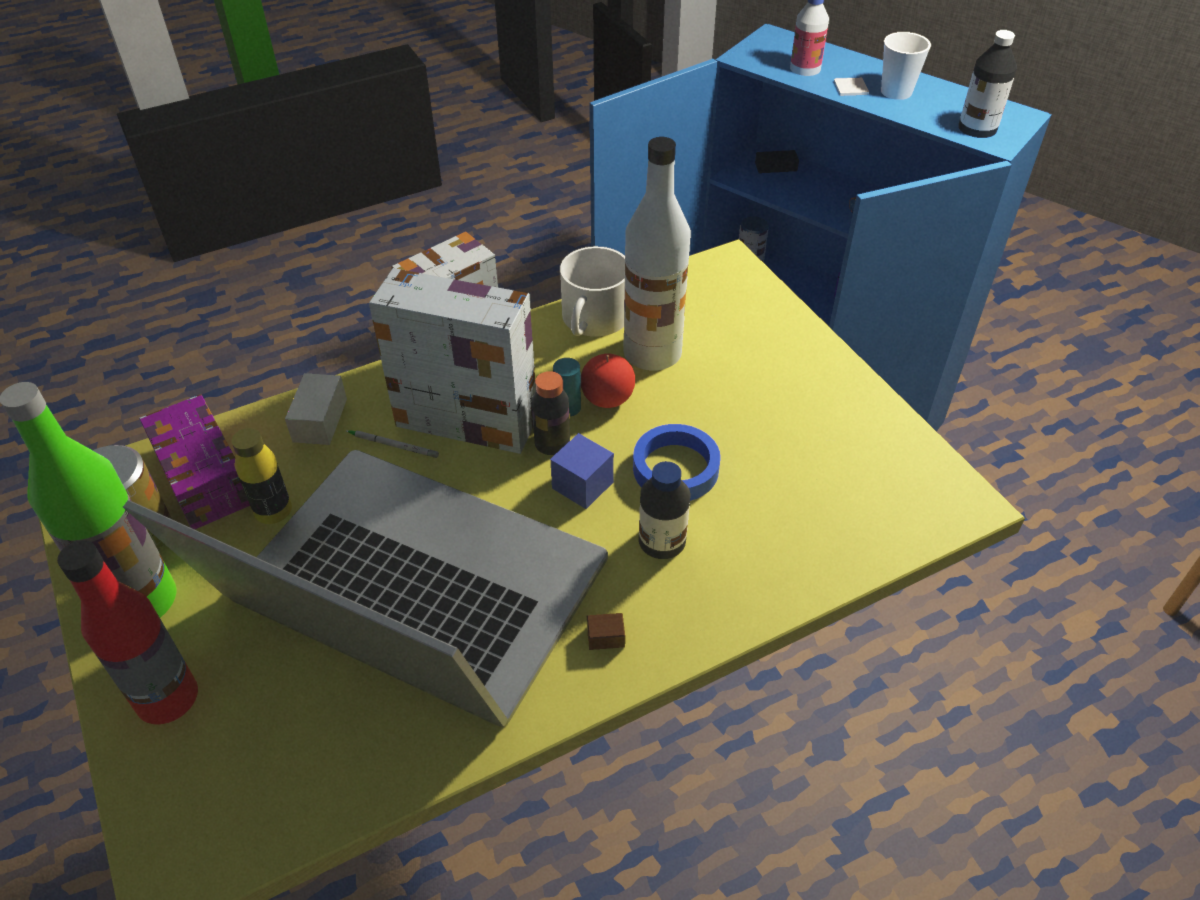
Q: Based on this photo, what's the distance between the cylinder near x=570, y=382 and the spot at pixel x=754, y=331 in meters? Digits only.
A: 0.29
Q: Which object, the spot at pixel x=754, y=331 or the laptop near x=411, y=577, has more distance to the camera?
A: spot at pixel x=754, y=331
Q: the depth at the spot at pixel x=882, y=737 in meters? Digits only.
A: 1.97
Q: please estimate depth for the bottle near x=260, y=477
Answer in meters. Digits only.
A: 1.10
